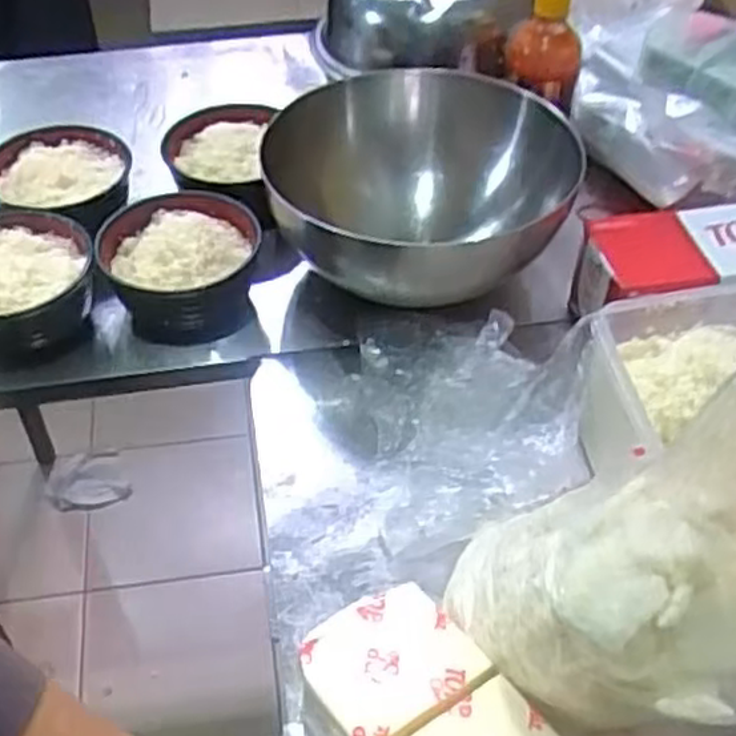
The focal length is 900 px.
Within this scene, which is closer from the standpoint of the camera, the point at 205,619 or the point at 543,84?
the point at 543,84

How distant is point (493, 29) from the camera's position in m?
0.973

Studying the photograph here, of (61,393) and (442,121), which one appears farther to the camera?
(442,121)

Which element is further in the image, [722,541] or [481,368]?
[481,368]

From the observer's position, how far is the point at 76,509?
1.554 m

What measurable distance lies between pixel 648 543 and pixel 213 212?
54.7 cm

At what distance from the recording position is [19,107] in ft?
3.599

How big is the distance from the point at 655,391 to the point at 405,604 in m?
0.227

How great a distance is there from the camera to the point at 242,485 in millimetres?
1567

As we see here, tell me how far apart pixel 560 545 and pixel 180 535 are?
3.770 feet

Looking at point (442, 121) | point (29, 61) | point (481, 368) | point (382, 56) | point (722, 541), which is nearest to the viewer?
point (722, 541)

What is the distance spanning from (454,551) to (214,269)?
333 millimetres

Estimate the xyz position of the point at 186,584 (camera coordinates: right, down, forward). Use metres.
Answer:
(-0.298, 0.357, 1.453)

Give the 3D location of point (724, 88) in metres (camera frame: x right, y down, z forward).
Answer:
(0.341, -0.266, 0.899)

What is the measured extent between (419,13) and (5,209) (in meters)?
0.461

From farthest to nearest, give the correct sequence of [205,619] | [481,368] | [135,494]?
[135,494] > [205,619] > [481,368]

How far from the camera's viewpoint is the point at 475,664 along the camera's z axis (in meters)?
0.507

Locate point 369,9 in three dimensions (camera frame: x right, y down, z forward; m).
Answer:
(0.000, -0.373, 0.972)

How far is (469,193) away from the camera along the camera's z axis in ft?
2.860

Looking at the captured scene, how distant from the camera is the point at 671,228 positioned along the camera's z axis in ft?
2.612

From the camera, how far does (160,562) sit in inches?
58.38

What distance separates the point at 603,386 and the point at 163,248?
0.398 m

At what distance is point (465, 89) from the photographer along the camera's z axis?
86.5 cm
